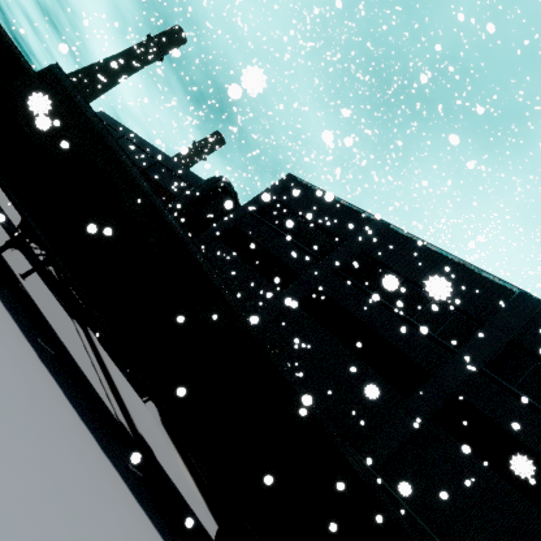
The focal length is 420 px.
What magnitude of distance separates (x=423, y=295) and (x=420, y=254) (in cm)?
256

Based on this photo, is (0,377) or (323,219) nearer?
(0,377)

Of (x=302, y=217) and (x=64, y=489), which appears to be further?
(x=302, y=217)

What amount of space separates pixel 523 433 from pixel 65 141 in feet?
56.2

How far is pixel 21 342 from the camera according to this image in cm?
838

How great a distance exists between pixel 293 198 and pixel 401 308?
10.9 meters

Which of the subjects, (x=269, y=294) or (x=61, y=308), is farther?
(x=61, y=308)

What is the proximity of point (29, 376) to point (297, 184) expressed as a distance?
22864mm

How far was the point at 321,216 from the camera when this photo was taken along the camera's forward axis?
82.9 ft

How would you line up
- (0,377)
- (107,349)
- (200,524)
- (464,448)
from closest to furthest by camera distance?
1. (0,377)
2. (464,448)
3. (200,524)
4. (107,349)

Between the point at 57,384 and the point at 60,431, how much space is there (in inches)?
67.9

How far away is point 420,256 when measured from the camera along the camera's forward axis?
21355 millimetres

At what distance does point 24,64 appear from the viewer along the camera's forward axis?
47.6 ft

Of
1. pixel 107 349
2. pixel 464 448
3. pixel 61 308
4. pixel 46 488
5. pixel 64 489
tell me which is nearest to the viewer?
pixel 46 488

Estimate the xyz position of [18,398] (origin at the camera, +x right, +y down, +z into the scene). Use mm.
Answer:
(-4057, 2041, 6619)

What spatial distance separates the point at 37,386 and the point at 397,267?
17.5m

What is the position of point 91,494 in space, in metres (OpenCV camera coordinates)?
(-2.92, 3.63, 6.84)

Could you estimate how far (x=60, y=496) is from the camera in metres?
5.85

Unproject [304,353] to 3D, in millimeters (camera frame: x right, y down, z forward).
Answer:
(1545, 3702, 19361)

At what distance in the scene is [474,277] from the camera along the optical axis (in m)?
19.8

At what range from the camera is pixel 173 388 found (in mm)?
9232

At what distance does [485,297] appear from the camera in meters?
19.0

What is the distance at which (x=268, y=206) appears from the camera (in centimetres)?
2754
